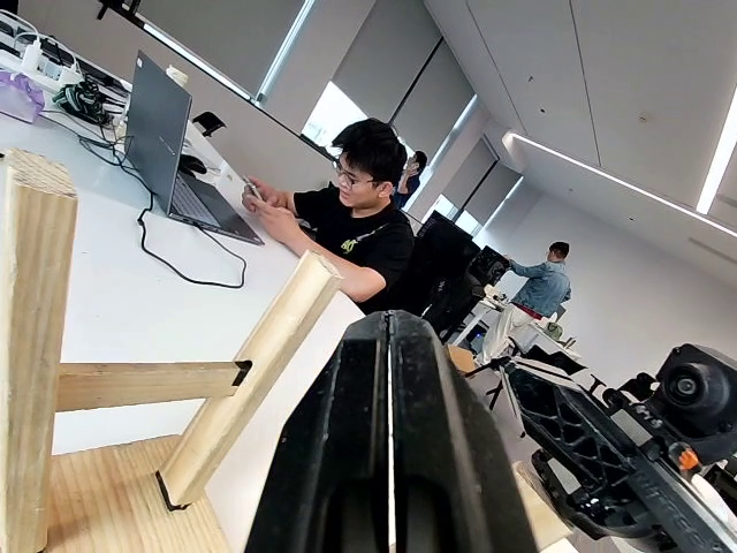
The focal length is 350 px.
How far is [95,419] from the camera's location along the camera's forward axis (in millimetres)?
273

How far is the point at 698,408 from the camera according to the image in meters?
0.18

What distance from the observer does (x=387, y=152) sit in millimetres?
947

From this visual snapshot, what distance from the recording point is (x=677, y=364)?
0.617 ft

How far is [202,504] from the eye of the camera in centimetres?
24.8

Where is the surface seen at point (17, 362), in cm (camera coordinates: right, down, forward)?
(-11.6, 2.0, 11.1)

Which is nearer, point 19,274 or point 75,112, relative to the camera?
point 19,274

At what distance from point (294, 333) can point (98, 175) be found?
619mm

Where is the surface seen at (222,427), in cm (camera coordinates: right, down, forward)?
(-10.1, 8.2, 22.4)

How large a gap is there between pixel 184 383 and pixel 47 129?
0.73 m

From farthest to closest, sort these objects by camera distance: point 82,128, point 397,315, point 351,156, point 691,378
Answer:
point 351,156, point 82,128, point 691,378, point 397,315

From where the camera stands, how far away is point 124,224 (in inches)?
20.89

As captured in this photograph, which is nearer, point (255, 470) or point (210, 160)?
point (255, 470)

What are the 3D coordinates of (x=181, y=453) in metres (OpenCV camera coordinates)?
(-0.135, 0.104, 0.238)

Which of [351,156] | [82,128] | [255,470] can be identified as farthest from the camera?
[351,156]

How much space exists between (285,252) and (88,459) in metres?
0.68

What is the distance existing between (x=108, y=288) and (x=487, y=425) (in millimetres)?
481

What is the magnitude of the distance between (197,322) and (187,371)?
0.30 metres

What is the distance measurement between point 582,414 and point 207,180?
0.97 meters

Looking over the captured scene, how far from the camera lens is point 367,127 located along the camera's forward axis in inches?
36.64

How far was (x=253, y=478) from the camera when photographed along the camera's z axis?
12.71 inches

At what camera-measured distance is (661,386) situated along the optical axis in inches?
7.47

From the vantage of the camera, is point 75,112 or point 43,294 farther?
point 75,112
